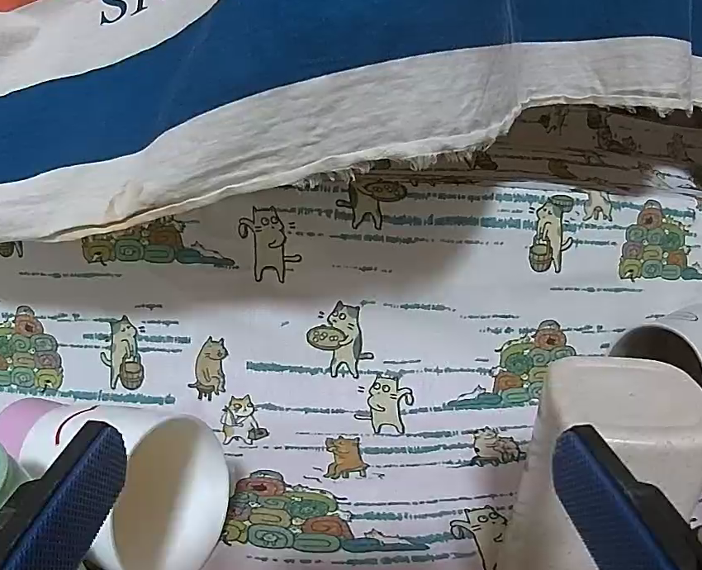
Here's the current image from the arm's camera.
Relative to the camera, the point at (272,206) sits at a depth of 32.8 cm.
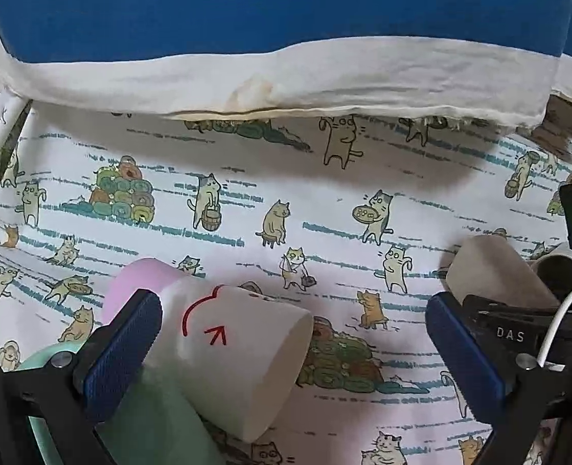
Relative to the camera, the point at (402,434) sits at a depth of 16.5 cm.
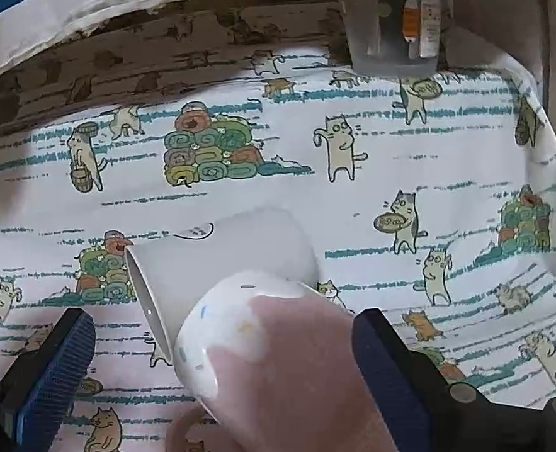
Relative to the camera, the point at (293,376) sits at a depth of 14.3 cm.
